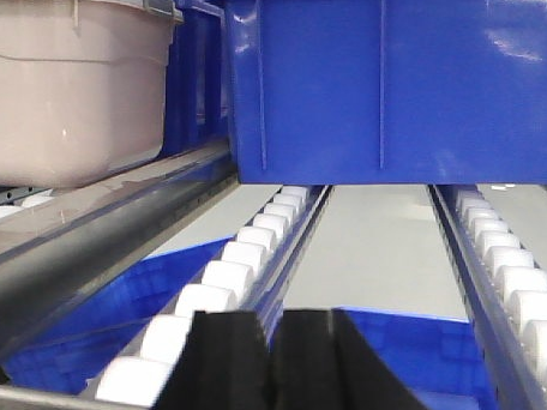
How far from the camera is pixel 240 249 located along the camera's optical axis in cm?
35.1

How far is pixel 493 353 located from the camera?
0.864 feet

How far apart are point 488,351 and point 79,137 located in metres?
0.31

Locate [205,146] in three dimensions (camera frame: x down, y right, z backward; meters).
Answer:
(-0.057, -0.066, -0.578)

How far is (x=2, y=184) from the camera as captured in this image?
45.0 cm

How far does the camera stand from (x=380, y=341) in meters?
1.03

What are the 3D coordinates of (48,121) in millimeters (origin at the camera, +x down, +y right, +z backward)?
(-59, -160, -419)

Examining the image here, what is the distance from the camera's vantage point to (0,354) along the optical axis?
10.05 inches

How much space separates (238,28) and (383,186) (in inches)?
6.97

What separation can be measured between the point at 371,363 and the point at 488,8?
415 millimetres

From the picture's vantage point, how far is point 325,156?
49.7cm

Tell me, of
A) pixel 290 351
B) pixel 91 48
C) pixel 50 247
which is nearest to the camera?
pixel 290 351

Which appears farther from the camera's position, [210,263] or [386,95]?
[386,95]

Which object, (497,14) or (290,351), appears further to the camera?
(497,14)

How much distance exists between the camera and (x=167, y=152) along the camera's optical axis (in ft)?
1.96

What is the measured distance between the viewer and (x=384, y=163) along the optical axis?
1.607 feet

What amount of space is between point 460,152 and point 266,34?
7.17 inches

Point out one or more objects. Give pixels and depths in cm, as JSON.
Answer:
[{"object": "roller lane", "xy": [240, 245], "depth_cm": 35.7}, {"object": "large blue bin", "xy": [445, 77], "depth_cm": 46.3}]
